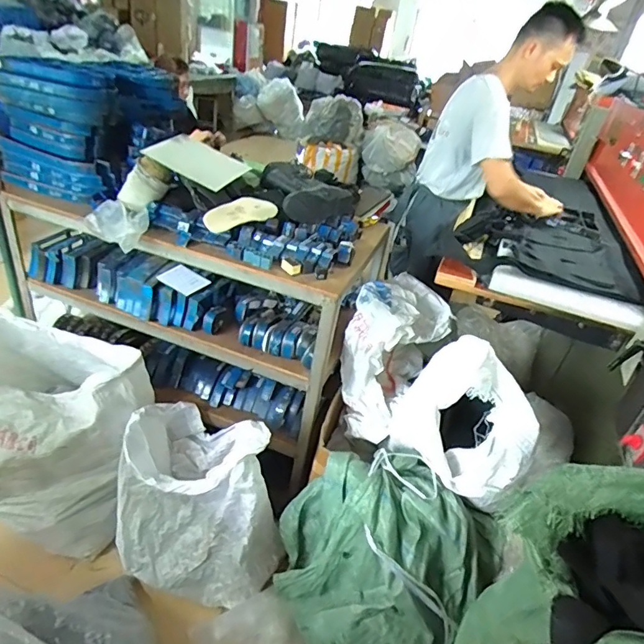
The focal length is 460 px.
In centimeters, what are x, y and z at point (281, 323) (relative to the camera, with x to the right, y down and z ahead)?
(-12.3, 0.5, 140.4)

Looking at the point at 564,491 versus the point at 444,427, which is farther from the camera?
the point at 444,427

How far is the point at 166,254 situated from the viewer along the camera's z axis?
1.273m

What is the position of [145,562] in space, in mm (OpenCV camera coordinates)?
(-528, 718, 1386)

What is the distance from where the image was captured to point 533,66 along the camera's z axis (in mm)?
1489

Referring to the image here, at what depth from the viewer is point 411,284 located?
1.590m

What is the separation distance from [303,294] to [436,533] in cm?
66.2

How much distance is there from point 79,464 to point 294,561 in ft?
2.235

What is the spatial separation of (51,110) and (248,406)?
99.3 cm

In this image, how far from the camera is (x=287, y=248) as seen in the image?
4.105ft

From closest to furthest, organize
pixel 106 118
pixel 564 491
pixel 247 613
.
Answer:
pixel 564 491 < pixel 106 118 < pixel 247 613

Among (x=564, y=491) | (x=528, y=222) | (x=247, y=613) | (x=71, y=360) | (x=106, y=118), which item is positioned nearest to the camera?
(x=564, y=491)

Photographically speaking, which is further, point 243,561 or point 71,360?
point 71,360

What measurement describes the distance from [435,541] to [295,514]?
383mm

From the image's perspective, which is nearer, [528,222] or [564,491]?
[564,491]

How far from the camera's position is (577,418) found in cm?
166.1

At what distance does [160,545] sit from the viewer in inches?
55.18

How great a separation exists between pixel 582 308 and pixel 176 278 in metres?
1.162

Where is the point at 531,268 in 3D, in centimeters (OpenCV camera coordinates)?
(61.8, -15.7, 137.0)

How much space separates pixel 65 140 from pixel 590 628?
139.9 cm

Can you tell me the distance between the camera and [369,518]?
1.073 metres

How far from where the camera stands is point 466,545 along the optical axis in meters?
1.047

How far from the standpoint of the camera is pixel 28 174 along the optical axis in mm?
1234
